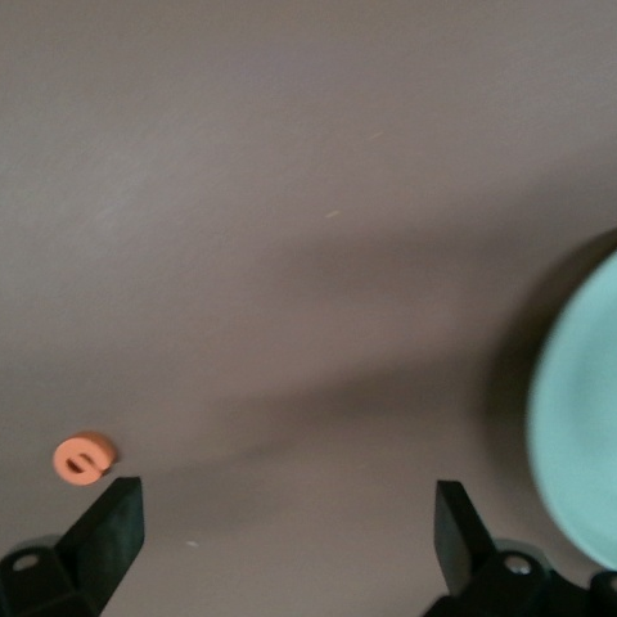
The along-axis distance from the fingertips to the green plate at (606, 438) works out to eighty-six millimetres.
The green plate at (606, 438) lies to the gripper's right.
